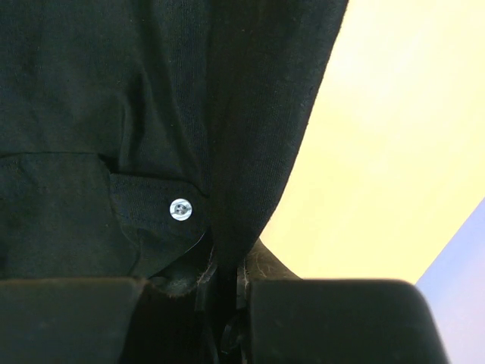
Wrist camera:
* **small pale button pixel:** column 180, row 210
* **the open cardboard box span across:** Not in this picture.
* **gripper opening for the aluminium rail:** Not in frame.
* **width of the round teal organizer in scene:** Not visible.
